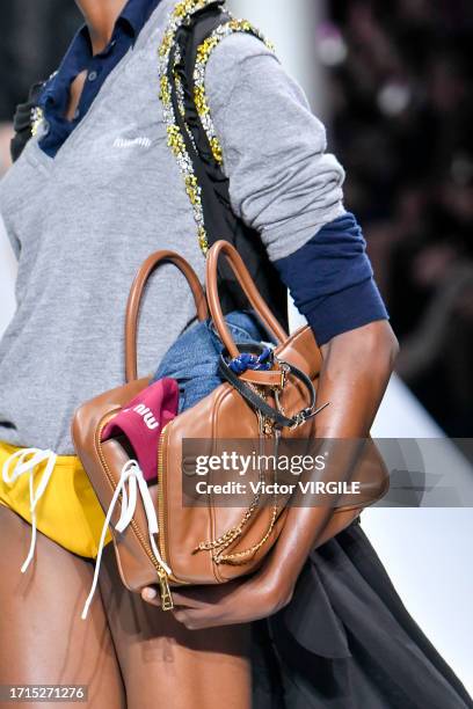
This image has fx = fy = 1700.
From the viewpoint of this photo, the brown leather handbag at [211, 422] is 1.76 m away.
From the viewpoint of this photo, the navy blue cuff at [346, 311] is 1.87 m away.
The real-world distance between the brown leather handbag at [211, 422] and the gold zipper at [142, 539] is approximately 0.15 m.
From the viewpoint of this photo, the point at [64, 540] is 1.97 m away.
A string stretched from the navy blue cuff at [346, 311] to the point at [64, 540] would measure 0.43 m.
Between the point at [368, 407] and the point at [96, 320], the distance is 0.33 m.
From the look of it, the gold zipper at [142, 539] is 1.78 m from the camera.
